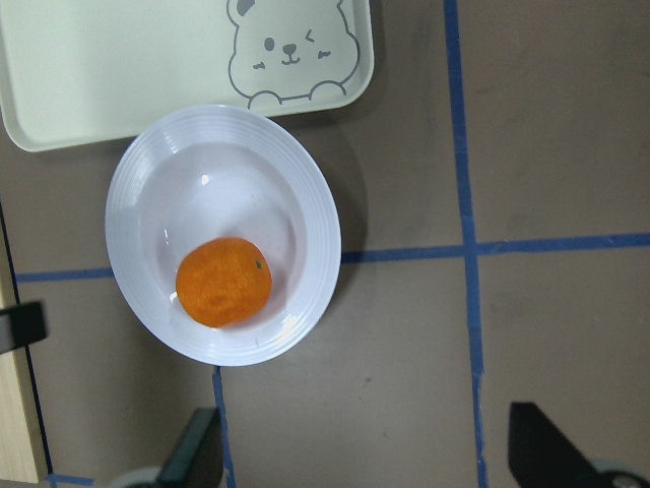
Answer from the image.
the spot at (x=122, y=105) depth estimate - 439 mm
depth at the spot at (x=374, y=327) - 406 mm
the spot at (x=124, y=358) or the spot at (x=258, y=342) nearer camera - the spot at (x=258, y=342)
estimated depth of the spot at (x=470, y=295) - 379 mm
nearest to cam (the spot at (x=630, y=337)|the spot at (x=145, y=365)) - the spot at (x=630, y=337)
